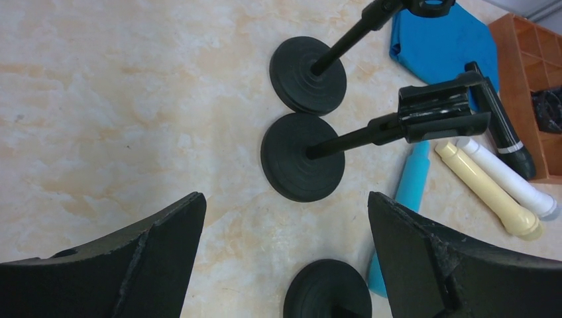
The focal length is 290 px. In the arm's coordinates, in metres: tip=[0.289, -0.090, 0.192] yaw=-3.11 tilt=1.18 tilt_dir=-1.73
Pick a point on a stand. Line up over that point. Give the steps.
Stand: at (307, 72)
Going straight down, the gripper lands at: (217, 218)
Error right in the picture ≈ 0.098 m
Error up in the picture ≈ 0.186 m
Picture right, in the arm's axes = (cos(yaw), sin(yaw)) = (cos(-3.11), sin(-3.11)) = (-1.000, -0.032)
Picture up, in the arm's axes = (-sin(yaw), cos(yaw)) = (0.032, -1.000)
Move = error right × picture right + error up × picture up = 0.098 × (-1.000, -0.032) + 0.186 × (0.032, -1.000) = (-0.092, -0.189) m
Target = tip + move = (0.289, -0.090) + (-0.092, -0.189) = (0.197, -0.279) m
Distance to move = √((-0.092)² + (-0.189)²) = 0.210 m
Already lined up (within 0.02 m)? 0.210 ≥ 0.02, so no
